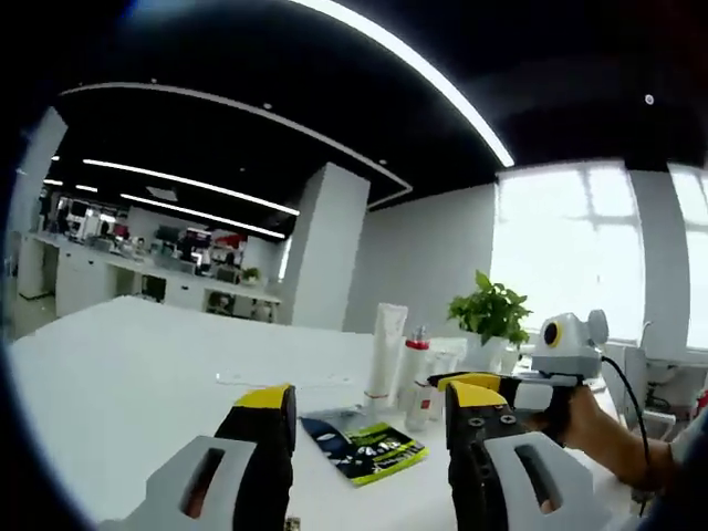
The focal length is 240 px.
Pixel x=370, y=319: less than 500cm from camera?
A) Yes B) No
-> A) Yes
Between pixel x=461, y=258 and pixel x=257, y=245, which is further from where the shot was taken?
A) pixel x=461, y=258 B) pixel x=257, y=245
-> B) pixel x=257, y=245
How much farther than pixel x=176, y=355 is pixel x=177, y=219 from the camera?
A) 578cm B) 174cm C) 1052cm D) 317cm
-> D) 317cm
At what distance from the camera does pixel x=343, y=276 appear?
A) 310cm B) 452cm
-> A) 310cm
